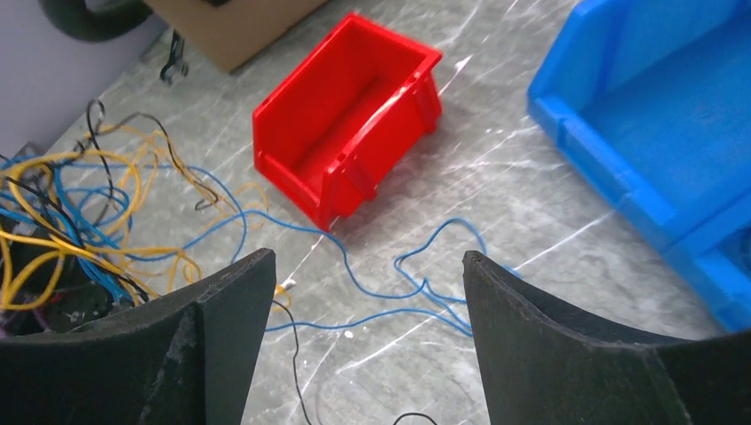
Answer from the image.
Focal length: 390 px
The forward distance from the fingertips along the approach axis to the red bin @ (343, 119) is 27cm.
The approach-axis offset between the TCP and the blue bin @ (639, 88) is 21cm.
With respect to the fingers, the red bin @ (343, 119) is located on the left.
The arm's lateral step to align the jaws with the blue bin @ (639, 88) is 23cm to the right.
